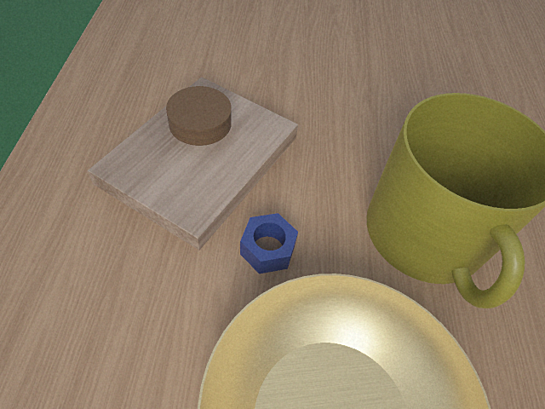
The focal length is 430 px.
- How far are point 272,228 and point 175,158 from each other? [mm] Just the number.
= 86
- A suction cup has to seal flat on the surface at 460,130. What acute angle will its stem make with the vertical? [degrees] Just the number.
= 89
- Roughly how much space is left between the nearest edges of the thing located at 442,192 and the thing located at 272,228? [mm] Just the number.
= 52
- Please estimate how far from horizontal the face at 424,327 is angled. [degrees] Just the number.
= 68
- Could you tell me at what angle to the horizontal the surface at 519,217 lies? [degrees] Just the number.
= 90
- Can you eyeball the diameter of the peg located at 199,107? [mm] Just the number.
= 46
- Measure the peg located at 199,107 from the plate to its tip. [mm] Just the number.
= 15
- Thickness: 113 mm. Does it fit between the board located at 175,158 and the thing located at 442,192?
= no
